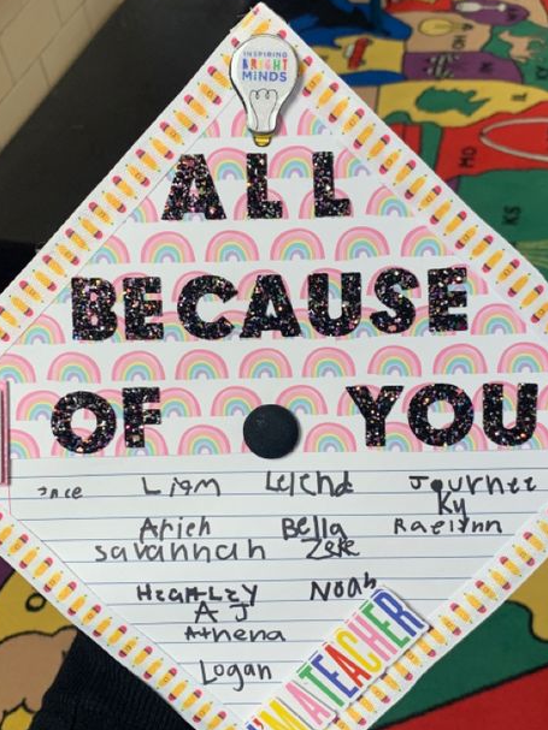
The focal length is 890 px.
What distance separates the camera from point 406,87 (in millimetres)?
2217

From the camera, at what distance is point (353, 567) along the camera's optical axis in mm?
578

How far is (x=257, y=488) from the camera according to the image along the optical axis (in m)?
0.57

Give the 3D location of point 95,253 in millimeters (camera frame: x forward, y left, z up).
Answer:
(550, 109, 68)

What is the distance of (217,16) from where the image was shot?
211cm

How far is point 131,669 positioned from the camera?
0.60 metres

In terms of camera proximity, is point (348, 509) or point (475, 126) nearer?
point (348, 509)

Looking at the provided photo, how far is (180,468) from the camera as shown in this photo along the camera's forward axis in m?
0.57

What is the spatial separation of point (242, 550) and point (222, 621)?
50 millimetres

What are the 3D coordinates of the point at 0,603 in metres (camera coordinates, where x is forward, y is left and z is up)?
(1.37, 0.42, -0.37)

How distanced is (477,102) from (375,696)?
1.83m

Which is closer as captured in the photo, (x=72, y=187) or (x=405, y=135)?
(x=72, y=187)

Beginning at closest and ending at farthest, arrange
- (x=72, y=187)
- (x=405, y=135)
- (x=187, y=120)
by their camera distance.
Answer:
1. (x=187, y=120)
2. (x=72, y=187)
3. (x=405, y=135)

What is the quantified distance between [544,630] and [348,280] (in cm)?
91

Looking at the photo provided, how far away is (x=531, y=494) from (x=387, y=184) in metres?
0.21

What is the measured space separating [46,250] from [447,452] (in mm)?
278

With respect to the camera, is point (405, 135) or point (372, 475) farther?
point (405, 135)

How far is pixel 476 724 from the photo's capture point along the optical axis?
1.19 meters

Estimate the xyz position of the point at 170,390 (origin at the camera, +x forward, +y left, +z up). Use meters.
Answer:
(0.56, 0.06, -0.02)

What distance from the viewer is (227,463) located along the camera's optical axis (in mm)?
571

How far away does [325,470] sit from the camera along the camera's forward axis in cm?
57

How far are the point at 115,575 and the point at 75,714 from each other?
109 millimetres

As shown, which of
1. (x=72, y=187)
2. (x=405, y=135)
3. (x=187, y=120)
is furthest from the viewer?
(x=405, y=135)
